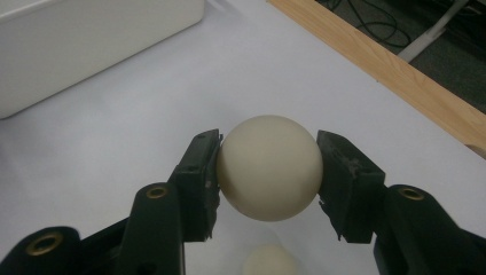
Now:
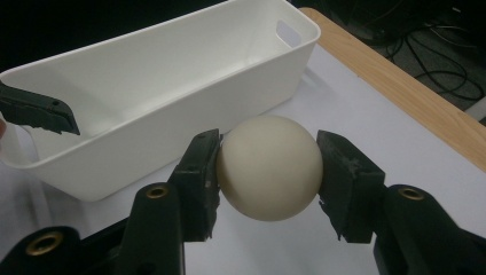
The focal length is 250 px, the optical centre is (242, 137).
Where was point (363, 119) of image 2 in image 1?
[269, 38]
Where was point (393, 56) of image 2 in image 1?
[334, 10]
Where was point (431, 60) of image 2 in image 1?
[367, 12]
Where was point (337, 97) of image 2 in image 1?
[246, 21]
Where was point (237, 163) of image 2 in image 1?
moved
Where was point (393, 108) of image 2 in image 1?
[296, 27]
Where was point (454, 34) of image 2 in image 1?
out of view
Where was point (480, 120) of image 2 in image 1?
[410, 63]
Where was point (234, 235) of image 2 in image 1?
[145, 137]
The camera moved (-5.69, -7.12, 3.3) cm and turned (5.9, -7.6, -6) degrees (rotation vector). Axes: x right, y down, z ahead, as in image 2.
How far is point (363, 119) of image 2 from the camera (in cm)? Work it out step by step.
Match in image 1: (269, 38)
Lens distortion: small
Corrected for the turn = (269, 38) rotated by (-5.9, 7.6, 6) degrees = (311, 70)
Shift in x = 311 - 363 = -52 px
Pixels from centre = 311 - 242 = 69 px
Depth = (focal length × move right - pixels from centre × move ahead) / shift = (250 × (-5.69) - 69 × 3.3) / (-52) = (-1422.5 - 227.7) / (-52) = -1650.2 / (-52) = 31.7 cm
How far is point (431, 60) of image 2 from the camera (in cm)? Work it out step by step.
Match in image 1: (367, 12)
Lens distortion: small
Corrected for the turn = (367, 12) rotated by (-5.9, 7.6, 6) degrees = (417, 50)
Shift in x = 417 - 431 = -14 px
Pixels from centre = 417 - 242 = 175 px
Depth = (focal length × move right - pixels from centre × move ahead) / shift = (250 × (-5.69) - 175 × 3.3) / (-14) = (-1422.5 - 577.5) / (-14) = -2000 / (-14) = 142.9 cm
